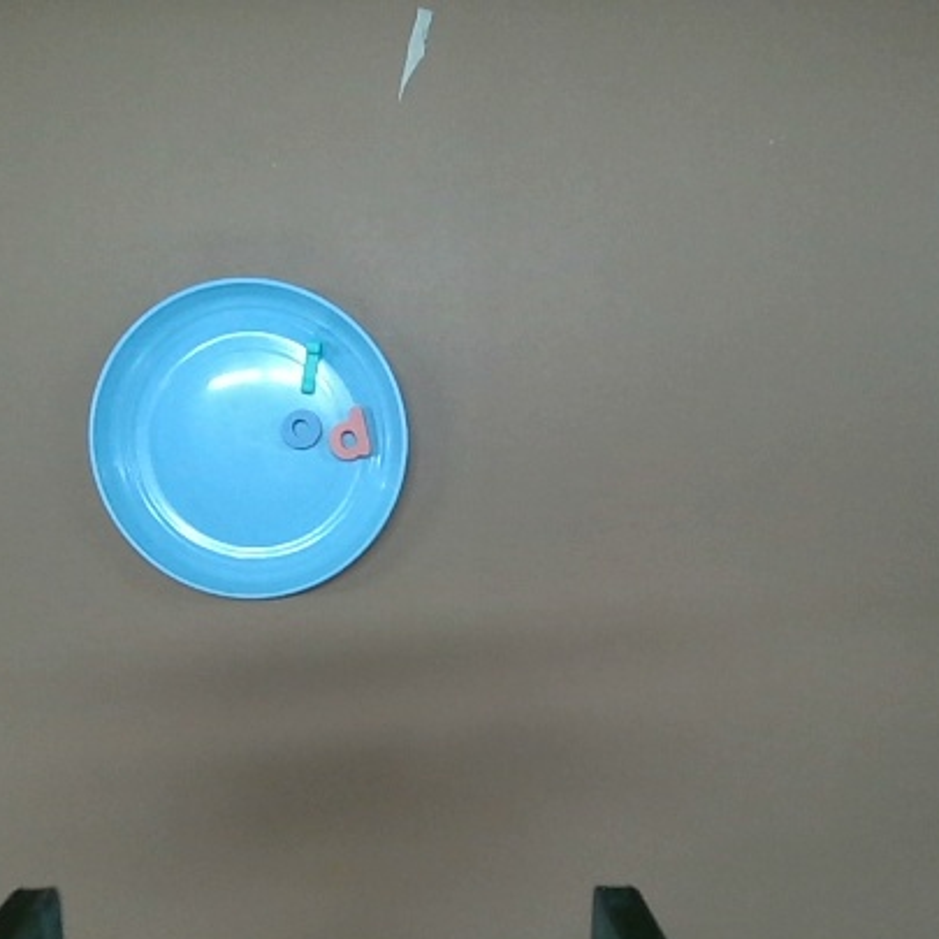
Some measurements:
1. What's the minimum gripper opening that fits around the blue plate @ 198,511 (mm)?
199 mm
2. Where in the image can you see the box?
I can't find the box in this picture.
